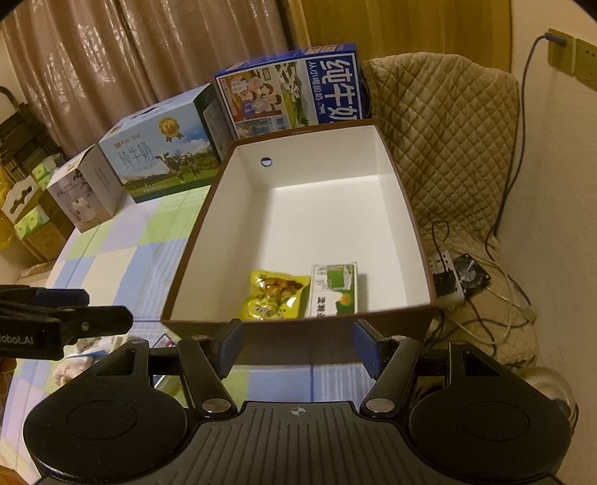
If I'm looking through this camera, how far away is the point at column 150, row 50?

about 0.969 metres

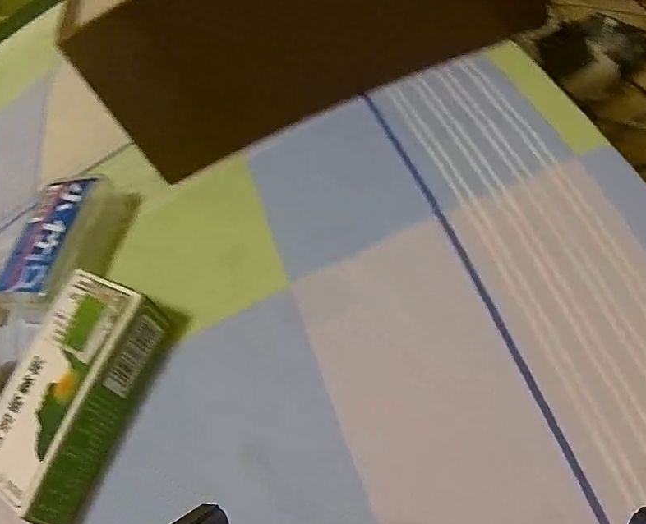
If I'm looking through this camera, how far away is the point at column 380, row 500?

about 0.213 metres

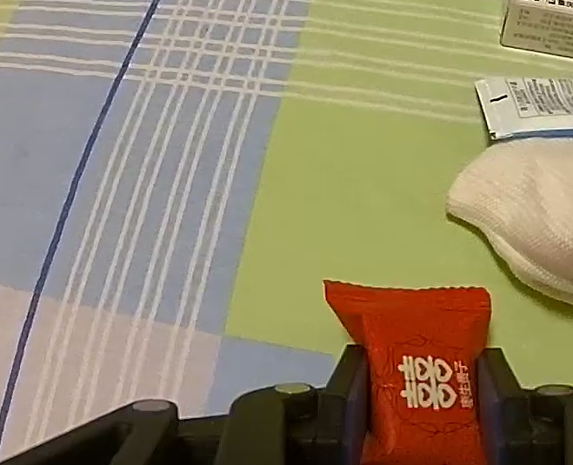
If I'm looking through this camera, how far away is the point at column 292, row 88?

about 0.252 metres

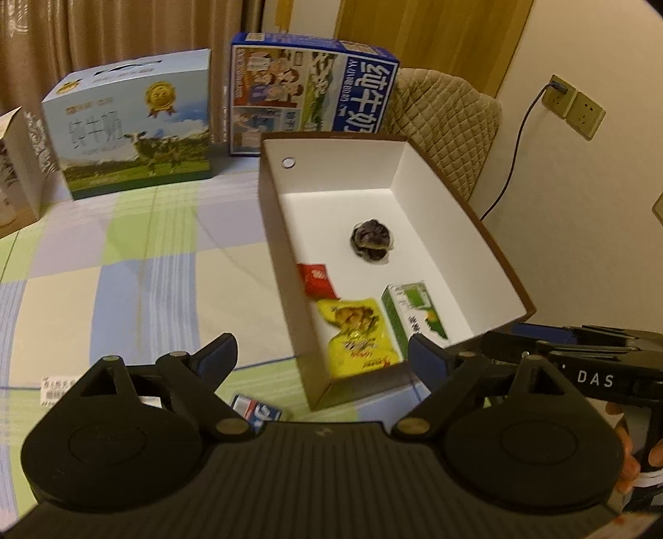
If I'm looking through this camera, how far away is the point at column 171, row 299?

about 0.348 metres

